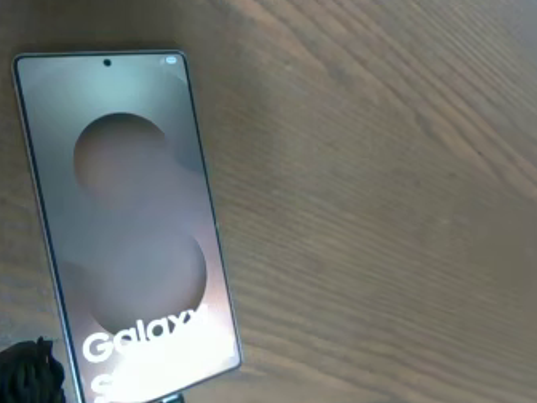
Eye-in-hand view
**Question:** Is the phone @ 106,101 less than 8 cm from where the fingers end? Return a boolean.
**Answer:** False

